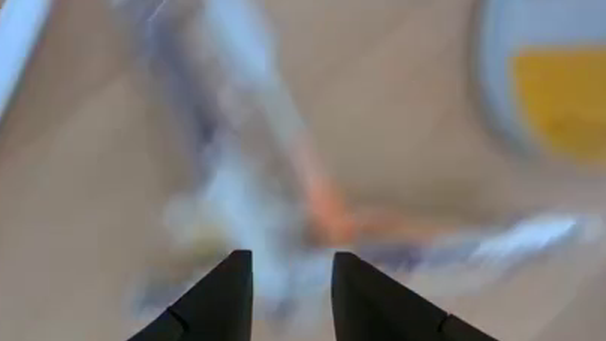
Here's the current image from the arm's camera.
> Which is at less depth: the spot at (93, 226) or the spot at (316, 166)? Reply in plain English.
Of the spot at (93, 226) and the spot at (316, 166), the lower depth value goes to the spot at (93, 226).
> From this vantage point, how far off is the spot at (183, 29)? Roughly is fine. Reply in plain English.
The estimated depth of the spot at (183, 29) from the camera is 156 mm.
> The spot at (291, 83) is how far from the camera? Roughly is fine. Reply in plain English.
Relative to the camera, the spot at (291, 83) sits at a depth of 178 mm.
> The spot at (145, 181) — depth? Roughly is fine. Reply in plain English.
Seen from the camera, the spot at (145, 181) lies at a depth of 158 mm.
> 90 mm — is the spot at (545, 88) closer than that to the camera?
no
